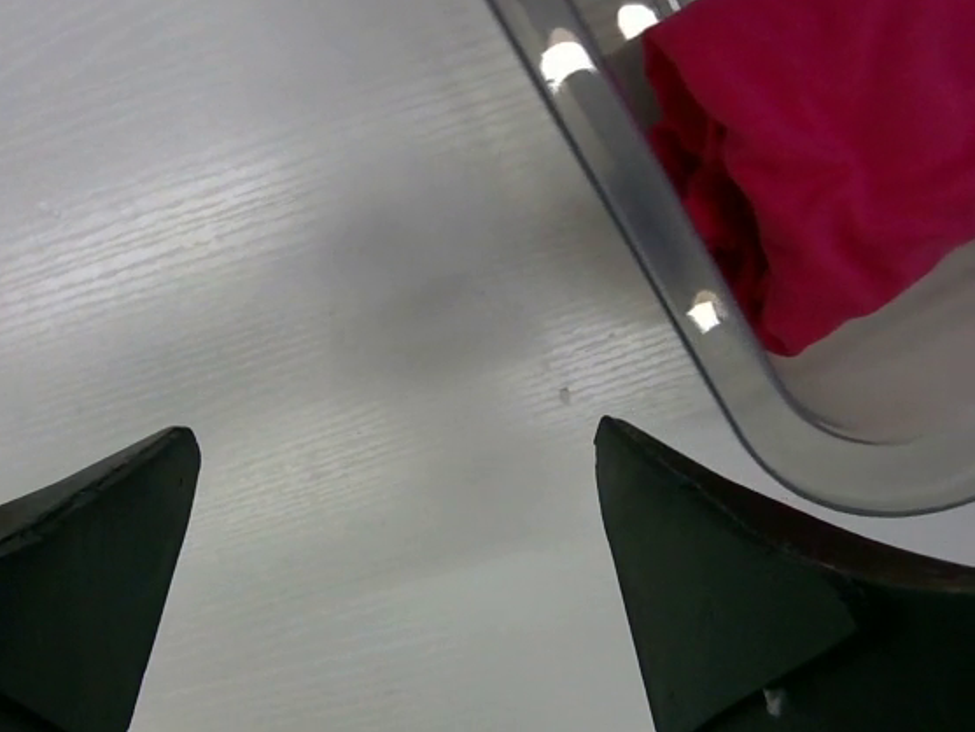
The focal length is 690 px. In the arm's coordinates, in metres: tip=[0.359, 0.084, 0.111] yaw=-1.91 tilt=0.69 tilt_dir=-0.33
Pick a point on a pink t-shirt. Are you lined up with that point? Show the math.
Pink t-shirt: pixel (827, 118)
Where the gripper would land if it went straight down: (406, 361)
Error right in the image ≈ 0.099 m
Error up in the image ≈ 0.068 m
Image right, in the arm's axes = (cos(yaw), sin(yaw)) = (cos(-1.91), sin(-1.91)) = (-0.333, -0.943)
Image up, in the arm's axes = (-sin(yaw), cos(yaw)) = (0.943, -0.333)
Move = error right · image right + error up · image up = 0.099 · (-0.333, -0.943) + 0.068 · (0.943, -0.333) = (0.031, -0.116) m
New position = tip + move = (0.359, 0.084) + (0.031, -0.116) = (0.390, -0.032) m
Length of the move = √(0.031² + (-0.116)²) = 0.120 m
Lined up (within 0.02 m)? 0.120 ≥ 0.02, so no
